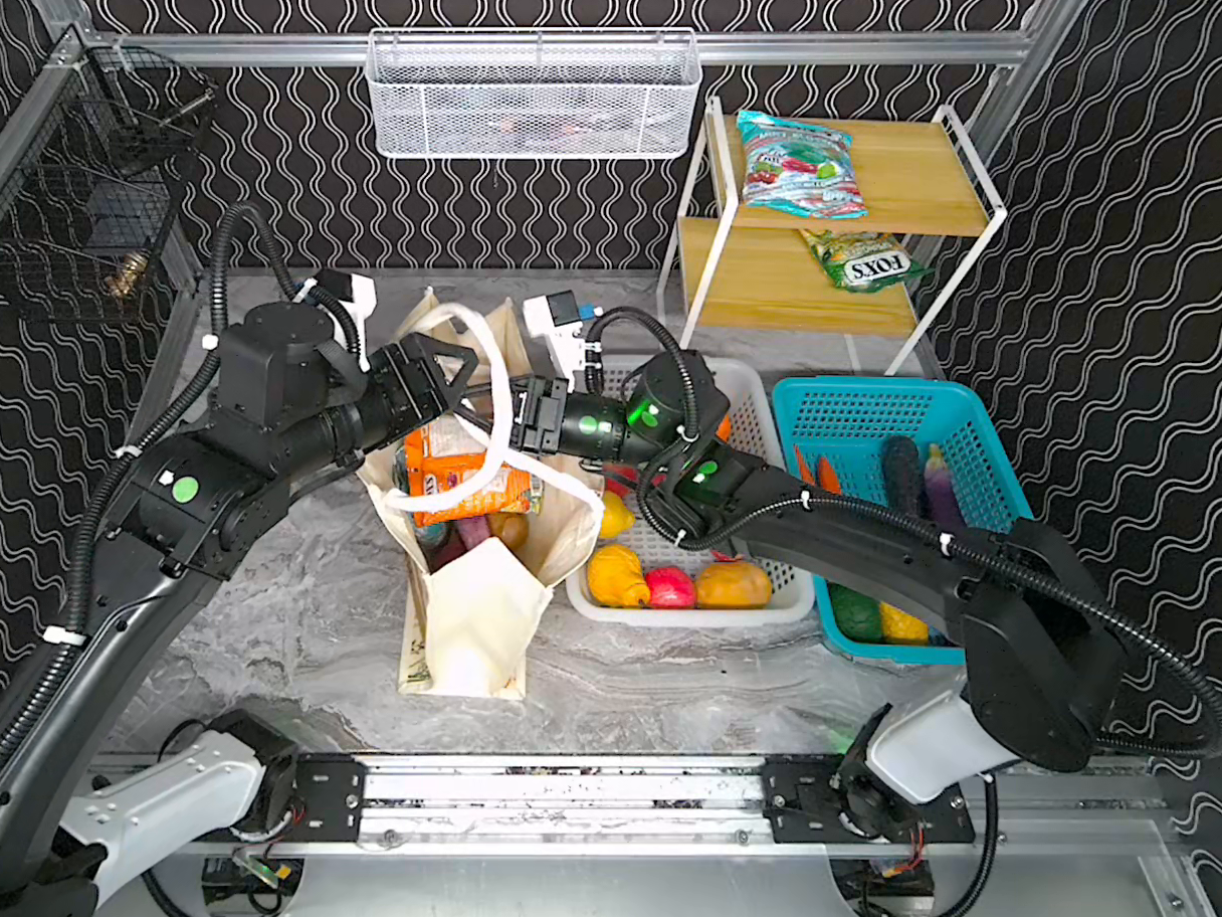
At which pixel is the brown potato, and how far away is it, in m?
(513, 527), 0.856 m
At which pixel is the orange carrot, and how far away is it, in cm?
(826, 477), 98.0 cm
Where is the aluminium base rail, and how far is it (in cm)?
(591, 803), 77.1 cm
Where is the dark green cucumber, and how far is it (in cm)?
(901, 452), 97.6 cm
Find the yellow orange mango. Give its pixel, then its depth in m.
(720, 584), 0.843 m
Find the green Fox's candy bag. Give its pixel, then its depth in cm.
(862, 261), 97.8 cm
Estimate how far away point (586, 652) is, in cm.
85.7
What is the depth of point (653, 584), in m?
0.839
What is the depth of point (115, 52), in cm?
92.6
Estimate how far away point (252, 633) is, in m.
0.869
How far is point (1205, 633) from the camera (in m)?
0.705
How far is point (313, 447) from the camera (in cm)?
51.8
